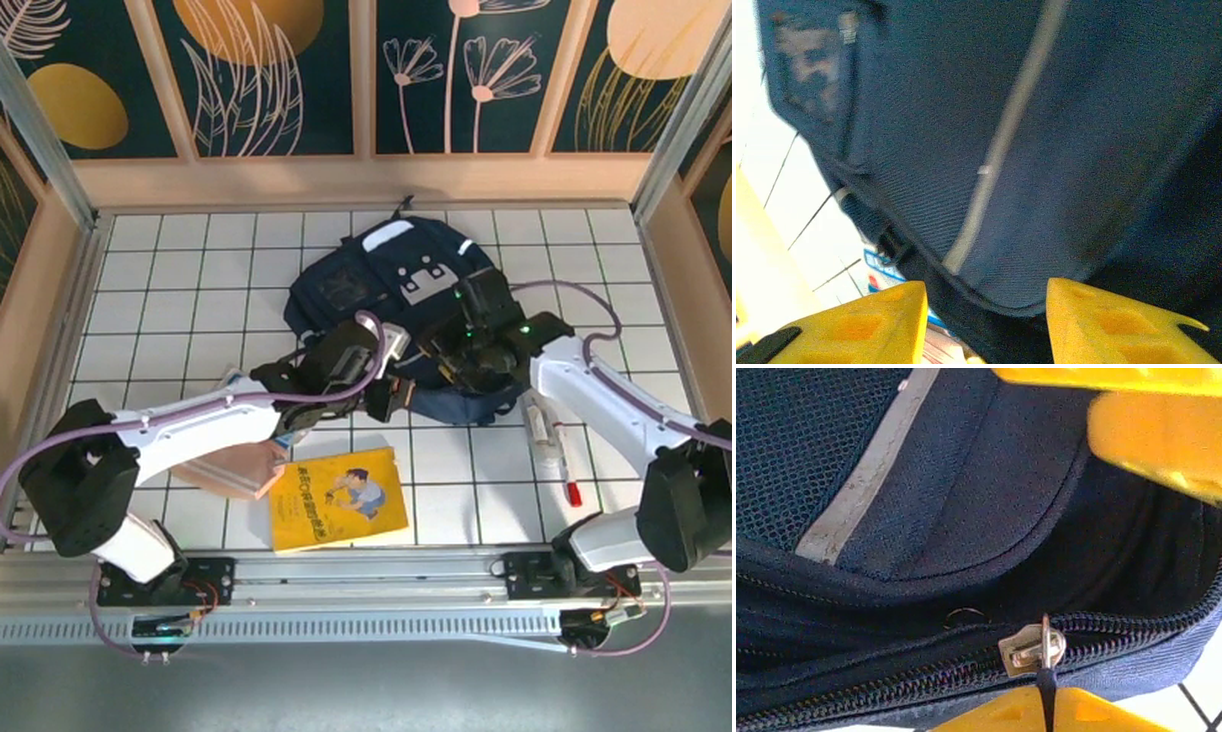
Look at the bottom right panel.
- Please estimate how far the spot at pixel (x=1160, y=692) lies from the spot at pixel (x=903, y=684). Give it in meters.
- 0.183 m.
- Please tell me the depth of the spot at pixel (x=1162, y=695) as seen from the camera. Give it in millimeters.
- 246 mm.
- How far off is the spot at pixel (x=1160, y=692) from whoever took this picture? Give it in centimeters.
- 24.6 cm.
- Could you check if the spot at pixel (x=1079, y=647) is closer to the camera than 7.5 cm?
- No.
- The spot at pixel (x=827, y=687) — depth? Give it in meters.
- 0.109 m.
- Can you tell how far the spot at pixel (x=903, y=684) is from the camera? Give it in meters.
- 0.108 m.
